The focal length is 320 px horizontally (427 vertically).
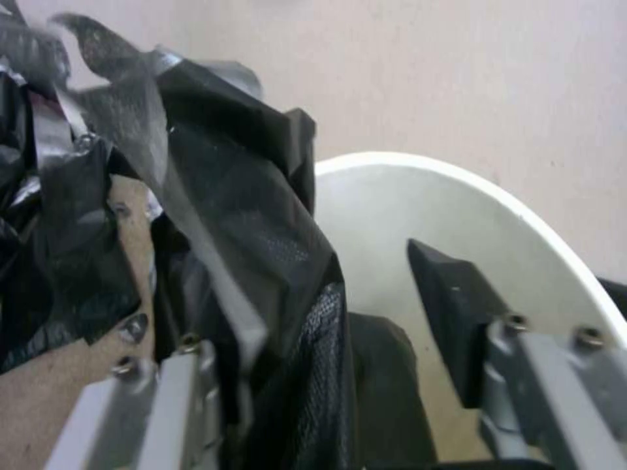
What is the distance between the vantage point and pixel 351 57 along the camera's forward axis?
45.3 centimetres

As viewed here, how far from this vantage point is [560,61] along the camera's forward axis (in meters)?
0.38

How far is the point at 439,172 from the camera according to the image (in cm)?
28.0

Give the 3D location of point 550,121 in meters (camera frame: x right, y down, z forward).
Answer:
(0.320, -0.118, 0.423)

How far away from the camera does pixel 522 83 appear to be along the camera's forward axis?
0.41m

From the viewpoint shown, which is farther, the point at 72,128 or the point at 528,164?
the point at 72,128

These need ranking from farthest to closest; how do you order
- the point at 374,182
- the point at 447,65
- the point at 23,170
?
the point at 23,170 > the point at 447,65 > the point at 374,182

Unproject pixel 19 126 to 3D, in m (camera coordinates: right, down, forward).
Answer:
(-0.566, -0.163, 0.612)

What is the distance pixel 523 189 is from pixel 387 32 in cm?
27.7

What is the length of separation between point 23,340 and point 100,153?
1.016 feet

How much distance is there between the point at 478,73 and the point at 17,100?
0.83 m

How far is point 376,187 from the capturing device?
0.975ft

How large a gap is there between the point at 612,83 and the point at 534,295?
11.74 inches

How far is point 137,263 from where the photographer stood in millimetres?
563

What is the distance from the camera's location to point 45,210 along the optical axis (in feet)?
1.87

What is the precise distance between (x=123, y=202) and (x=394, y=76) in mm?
547

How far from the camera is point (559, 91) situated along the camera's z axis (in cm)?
40.2

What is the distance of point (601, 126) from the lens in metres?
0.41

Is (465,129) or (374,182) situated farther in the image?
(465,129)

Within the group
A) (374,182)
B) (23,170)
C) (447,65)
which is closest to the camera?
(374,182)

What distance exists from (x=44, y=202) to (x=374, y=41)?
610mm

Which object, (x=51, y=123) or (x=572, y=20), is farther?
(x=51, y=123)

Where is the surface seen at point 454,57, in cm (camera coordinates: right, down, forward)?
(18.6, -17.9, 41.6)
